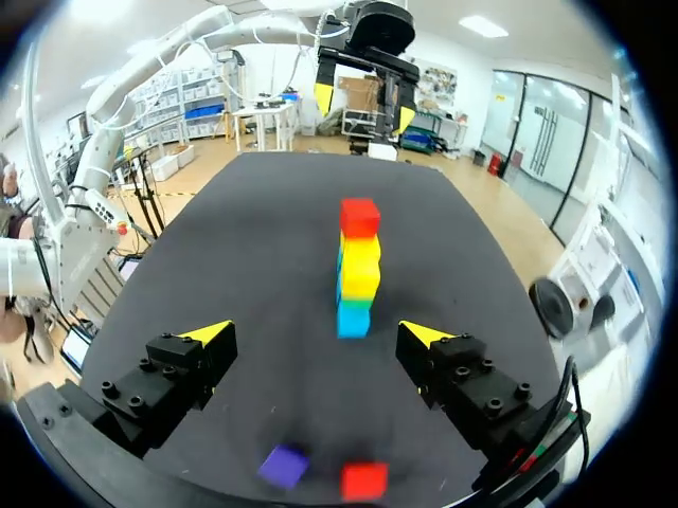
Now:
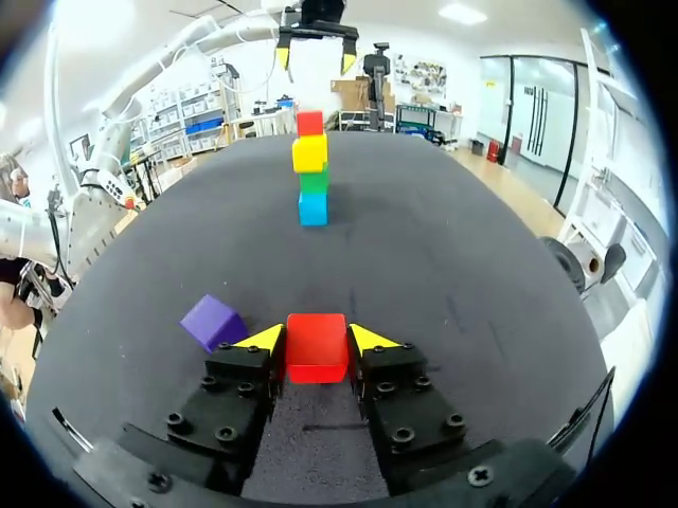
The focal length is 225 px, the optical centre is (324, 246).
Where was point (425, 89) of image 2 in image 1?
[433, 95]
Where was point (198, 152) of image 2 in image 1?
[196, 138]
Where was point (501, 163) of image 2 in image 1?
[501, 176]
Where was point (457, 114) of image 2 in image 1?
[462, 123]
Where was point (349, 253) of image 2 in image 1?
[387, 381]
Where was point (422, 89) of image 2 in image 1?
[430, 95]
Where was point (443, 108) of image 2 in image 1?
[449, 116]
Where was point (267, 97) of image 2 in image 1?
[271, 89]
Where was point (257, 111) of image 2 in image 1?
[261, 105]
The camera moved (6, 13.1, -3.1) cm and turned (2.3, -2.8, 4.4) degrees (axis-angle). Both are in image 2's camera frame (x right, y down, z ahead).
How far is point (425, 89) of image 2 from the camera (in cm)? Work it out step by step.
Same point in image 1: (433, 95)
Lens distortion: too large to triangulate
Depth ~ 329.4 cm
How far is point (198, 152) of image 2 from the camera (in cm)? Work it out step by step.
Same point in image 1: (196, 138)
Lens distortion: too large to triangulate
Depth ~ 411.3 cm
